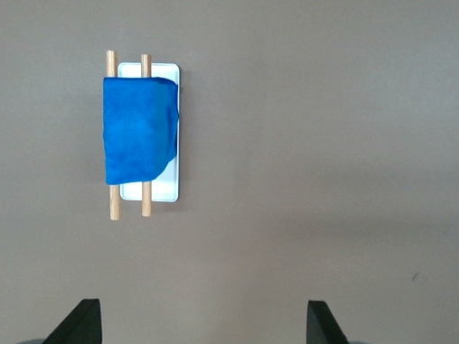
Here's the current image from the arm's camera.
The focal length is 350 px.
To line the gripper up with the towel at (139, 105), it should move 0.113 m to the left and 0.153 m up.
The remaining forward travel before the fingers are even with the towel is 0.349 m.
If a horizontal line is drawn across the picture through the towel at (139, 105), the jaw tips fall below it.
